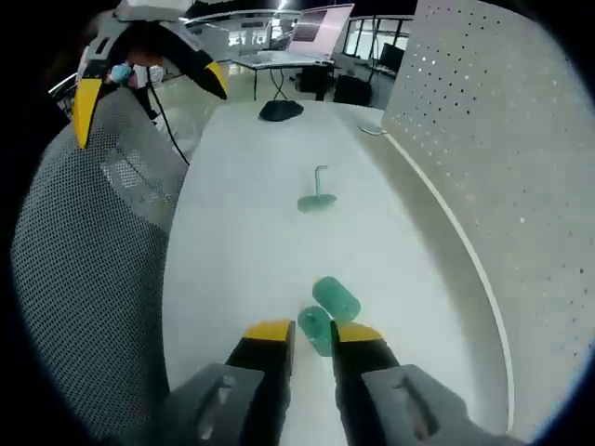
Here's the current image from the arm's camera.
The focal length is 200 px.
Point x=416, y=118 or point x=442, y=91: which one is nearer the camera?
point x=442, y=91
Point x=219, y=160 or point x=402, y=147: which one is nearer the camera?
point x=219, y=160
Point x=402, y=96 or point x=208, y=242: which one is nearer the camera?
point x=208, y=242
